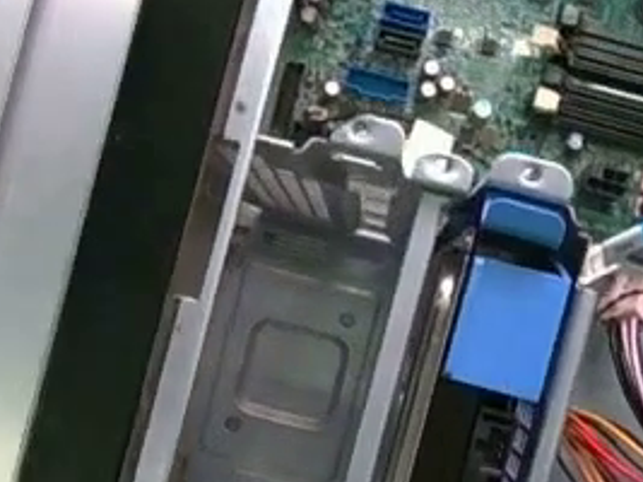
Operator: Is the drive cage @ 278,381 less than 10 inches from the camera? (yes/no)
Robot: No.
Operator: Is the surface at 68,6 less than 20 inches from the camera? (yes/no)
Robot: Yes.
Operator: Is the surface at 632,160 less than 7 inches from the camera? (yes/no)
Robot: No.
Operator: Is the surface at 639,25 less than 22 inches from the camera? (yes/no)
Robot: Yes.
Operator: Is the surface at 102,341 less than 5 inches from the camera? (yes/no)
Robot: No.
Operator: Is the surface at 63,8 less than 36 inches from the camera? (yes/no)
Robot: Yes.
